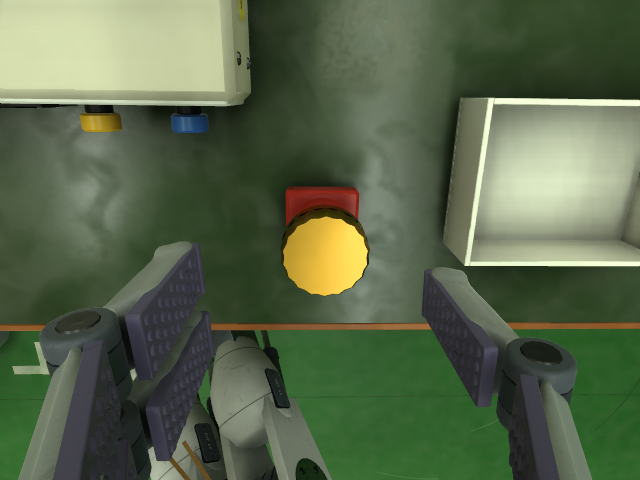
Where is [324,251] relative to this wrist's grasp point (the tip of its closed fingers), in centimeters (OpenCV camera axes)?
(0.3, -1.9, 6.7)

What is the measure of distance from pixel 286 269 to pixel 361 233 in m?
0.04

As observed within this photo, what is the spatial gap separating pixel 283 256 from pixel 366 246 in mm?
41

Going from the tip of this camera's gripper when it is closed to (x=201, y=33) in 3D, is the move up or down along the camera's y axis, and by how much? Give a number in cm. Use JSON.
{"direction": "up", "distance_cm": 10.8}

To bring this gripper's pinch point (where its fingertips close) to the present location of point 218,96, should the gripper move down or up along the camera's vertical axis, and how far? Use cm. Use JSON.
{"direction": "up", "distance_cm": 8.6}

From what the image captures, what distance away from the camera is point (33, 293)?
0.27 meters

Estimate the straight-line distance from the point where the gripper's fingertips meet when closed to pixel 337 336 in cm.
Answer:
112.0

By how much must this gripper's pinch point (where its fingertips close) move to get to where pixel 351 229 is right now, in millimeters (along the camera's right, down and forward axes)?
(16, -30, 64)

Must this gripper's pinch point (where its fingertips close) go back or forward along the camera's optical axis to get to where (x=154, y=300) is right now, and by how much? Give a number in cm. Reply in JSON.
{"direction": "back", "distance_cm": 3.2}

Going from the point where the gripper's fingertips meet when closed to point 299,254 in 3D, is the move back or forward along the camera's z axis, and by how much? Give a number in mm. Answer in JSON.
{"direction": "forward", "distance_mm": 67}

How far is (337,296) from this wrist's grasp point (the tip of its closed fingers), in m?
0.15

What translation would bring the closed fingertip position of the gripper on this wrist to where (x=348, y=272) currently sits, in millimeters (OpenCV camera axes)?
(15, -9, 71)

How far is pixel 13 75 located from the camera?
0.17 meters

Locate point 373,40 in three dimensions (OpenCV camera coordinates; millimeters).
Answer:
(30, -111, 225)

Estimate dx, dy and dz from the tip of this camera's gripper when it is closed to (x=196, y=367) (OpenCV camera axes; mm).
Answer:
(-38, 16, -1)

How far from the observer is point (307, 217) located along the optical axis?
7.61 inches

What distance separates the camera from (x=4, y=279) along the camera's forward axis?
267 mm

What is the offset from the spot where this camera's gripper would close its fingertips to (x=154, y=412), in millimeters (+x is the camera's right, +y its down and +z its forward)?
(-40, 18, -30)

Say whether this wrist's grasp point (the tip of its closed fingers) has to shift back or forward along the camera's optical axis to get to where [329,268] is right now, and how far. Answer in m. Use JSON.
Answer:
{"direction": "forward", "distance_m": 0.070}

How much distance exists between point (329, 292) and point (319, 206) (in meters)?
0.04
